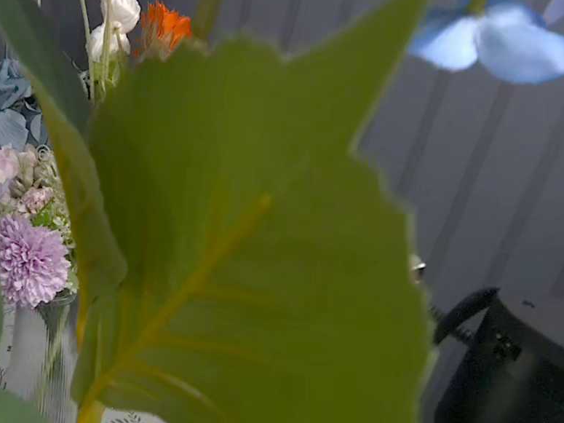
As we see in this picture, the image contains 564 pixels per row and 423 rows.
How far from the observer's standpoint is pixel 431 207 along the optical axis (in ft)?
2.00

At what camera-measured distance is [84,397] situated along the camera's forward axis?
0.390 feet

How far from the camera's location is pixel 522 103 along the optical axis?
56.8 cm

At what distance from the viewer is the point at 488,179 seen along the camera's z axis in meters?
0.59

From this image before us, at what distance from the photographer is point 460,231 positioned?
609 millimetres

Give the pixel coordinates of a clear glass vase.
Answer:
(46, 378)

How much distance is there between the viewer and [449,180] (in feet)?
1.97

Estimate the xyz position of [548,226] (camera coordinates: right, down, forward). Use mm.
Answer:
(255, 16, 588)

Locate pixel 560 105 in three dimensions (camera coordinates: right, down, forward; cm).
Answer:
(25.1, -9.3, 56.1)

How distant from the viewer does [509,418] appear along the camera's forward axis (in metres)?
0.20

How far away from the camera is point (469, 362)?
221 millimetres
